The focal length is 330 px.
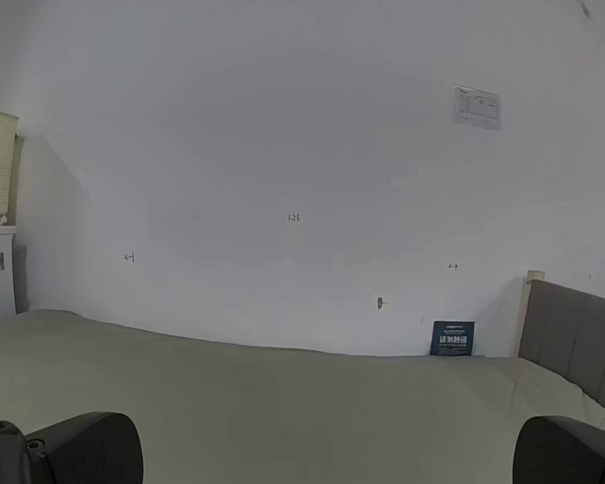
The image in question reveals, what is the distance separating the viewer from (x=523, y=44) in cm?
111.3

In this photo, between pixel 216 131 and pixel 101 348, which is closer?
pixel 101 348

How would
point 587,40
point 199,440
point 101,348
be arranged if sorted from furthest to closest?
1. point 587,40
2. point 101,348
3. point 199,440

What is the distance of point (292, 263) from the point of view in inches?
47.04

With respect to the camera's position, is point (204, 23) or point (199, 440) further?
point (204, 23)

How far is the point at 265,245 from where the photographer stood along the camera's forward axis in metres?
1.196

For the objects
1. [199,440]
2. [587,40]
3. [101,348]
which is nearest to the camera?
[199,440]

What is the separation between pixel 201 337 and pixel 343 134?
926 millimetres

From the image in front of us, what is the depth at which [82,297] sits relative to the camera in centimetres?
124.0

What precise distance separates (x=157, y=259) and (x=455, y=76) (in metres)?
1.369

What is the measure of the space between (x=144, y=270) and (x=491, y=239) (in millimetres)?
1357

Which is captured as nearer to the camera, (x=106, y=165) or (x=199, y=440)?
(x=199, y=440)

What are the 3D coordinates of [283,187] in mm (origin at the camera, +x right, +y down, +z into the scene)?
(-71, -194, 1186)

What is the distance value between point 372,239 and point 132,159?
0.980 metres

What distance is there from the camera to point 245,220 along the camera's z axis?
119.6cm

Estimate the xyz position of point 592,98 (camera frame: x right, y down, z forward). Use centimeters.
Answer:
(137.7, -72.1, 110.7)

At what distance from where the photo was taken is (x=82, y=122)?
1210 mm

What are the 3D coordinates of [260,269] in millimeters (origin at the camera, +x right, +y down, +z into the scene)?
(-154, 98, 1200)

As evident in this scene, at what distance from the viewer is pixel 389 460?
20.99 inches

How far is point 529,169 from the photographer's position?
3.742ft

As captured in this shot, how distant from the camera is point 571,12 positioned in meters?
1.084

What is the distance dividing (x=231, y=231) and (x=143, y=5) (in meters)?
1.135

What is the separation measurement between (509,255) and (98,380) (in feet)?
4.785
